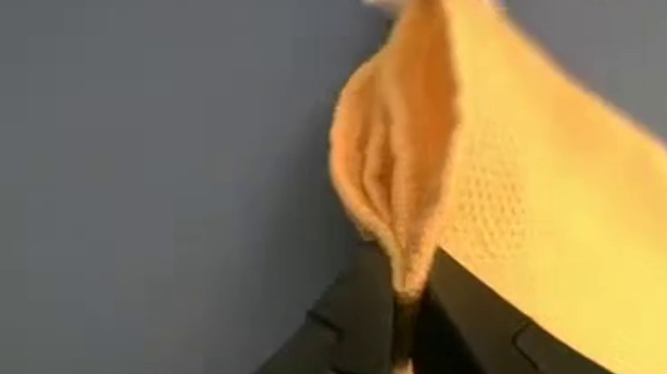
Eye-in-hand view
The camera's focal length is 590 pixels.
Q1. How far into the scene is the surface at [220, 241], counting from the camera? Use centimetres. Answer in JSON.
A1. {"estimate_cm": 14.2}

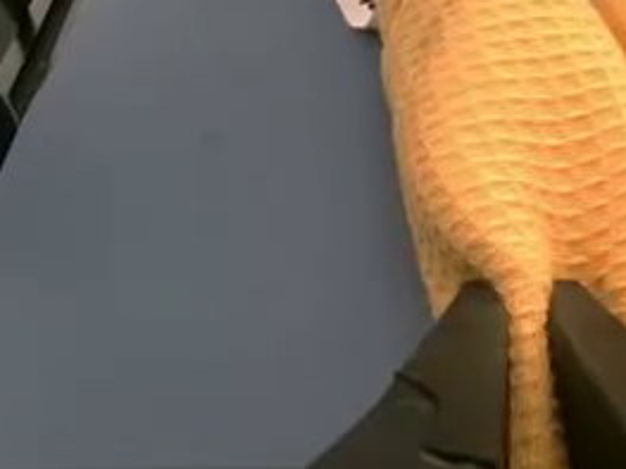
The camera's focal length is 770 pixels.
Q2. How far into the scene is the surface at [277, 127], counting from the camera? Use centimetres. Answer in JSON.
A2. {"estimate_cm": 16.3}

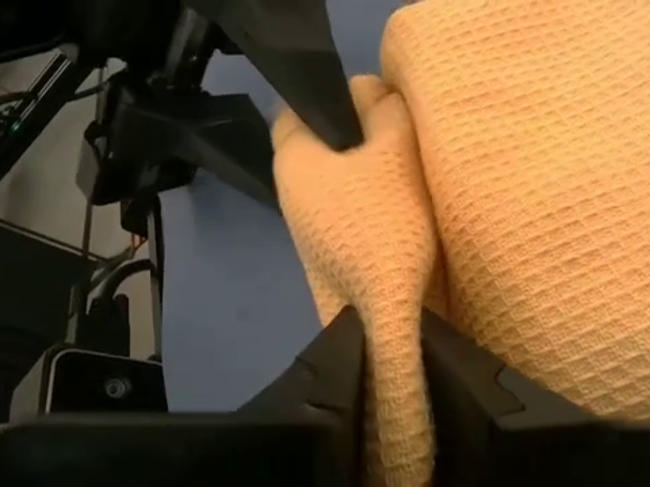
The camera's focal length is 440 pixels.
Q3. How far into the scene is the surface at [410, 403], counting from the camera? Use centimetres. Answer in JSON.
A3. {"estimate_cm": 8.2}

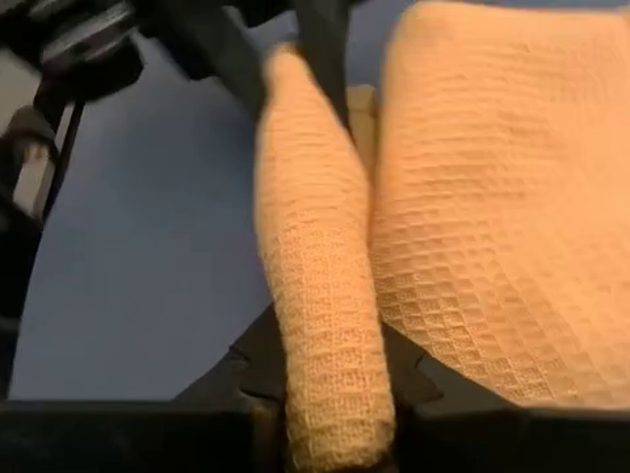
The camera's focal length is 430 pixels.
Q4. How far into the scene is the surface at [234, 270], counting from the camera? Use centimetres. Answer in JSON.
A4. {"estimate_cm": 12.8}

